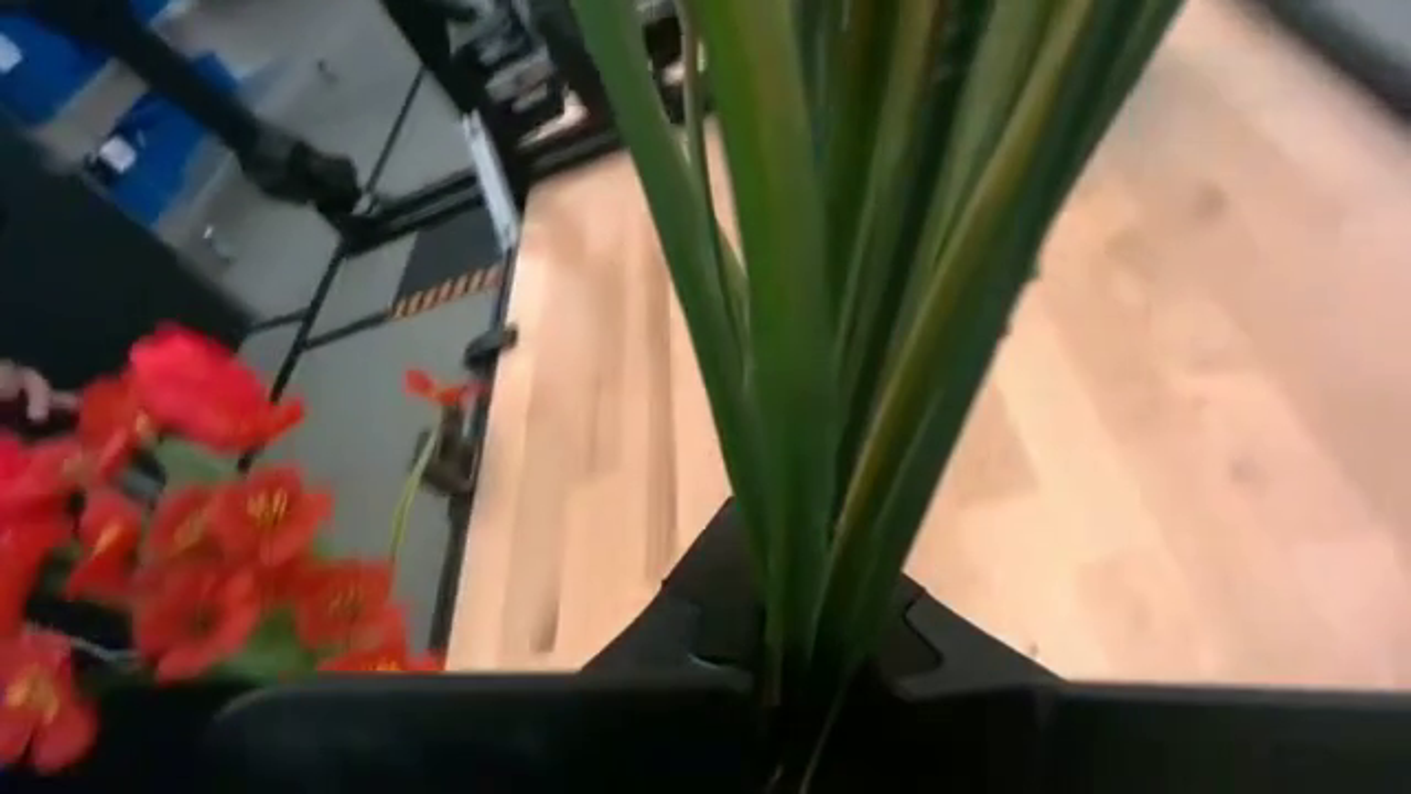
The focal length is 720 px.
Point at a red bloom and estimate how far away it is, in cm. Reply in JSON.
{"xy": [272, 514], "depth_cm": 23.8}
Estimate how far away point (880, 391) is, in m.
0.070
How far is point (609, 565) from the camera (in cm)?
51.0
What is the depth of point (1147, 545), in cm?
38.6
